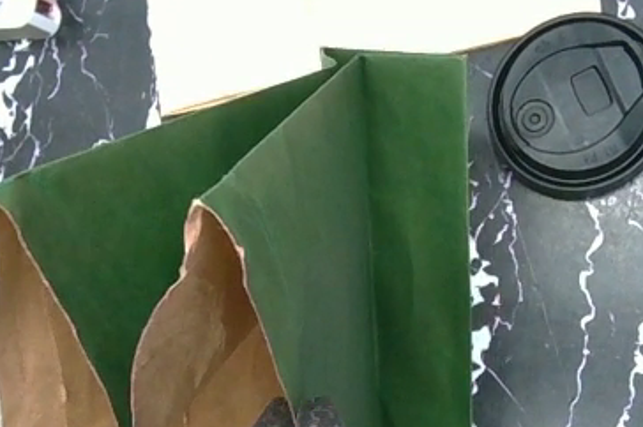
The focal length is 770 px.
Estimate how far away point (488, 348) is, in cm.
42.9
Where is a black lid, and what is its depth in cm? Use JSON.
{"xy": [582, 87], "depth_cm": 36.9}
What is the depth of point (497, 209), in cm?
42.2
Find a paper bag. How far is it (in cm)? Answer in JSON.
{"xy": [244, 196], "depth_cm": 13.5}
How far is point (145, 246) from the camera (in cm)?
15.8
